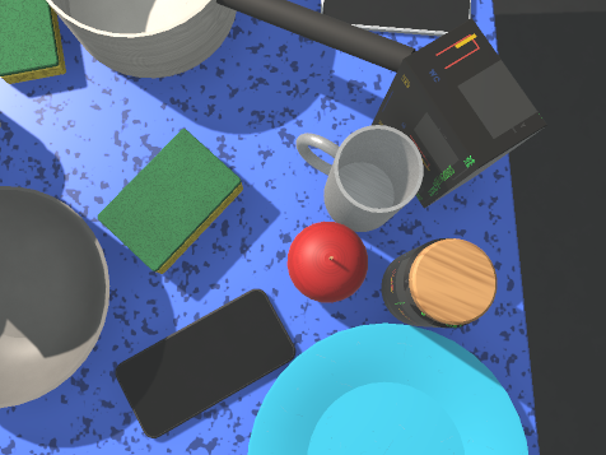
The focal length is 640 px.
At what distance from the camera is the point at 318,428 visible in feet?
1.830

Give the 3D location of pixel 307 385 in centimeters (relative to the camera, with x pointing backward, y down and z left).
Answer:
(-55.4, 13.6, -0.4)

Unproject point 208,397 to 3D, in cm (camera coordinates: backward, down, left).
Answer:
(-55.4, 14.6, 8.2)

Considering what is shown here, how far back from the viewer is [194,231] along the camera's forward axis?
0.544 meters

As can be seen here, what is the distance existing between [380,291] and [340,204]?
0.360 ft

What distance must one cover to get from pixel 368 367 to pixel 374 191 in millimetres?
158

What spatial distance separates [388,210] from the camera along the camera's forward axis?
1.568 ft

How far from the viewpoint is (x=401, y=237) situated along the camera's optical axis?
58.8cm

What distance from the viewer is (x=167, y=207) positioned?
1.788 feet

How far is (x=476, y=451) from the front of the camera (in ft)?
1.828

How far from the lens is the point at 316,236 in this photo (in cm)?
52.6

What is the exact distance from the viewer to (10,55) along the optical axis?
571mm

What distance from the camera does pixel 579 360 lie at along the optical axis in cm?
144.1

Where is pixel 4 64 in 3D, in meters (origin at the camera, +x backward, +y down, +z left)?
(-0.569, -0.147, 0.270)
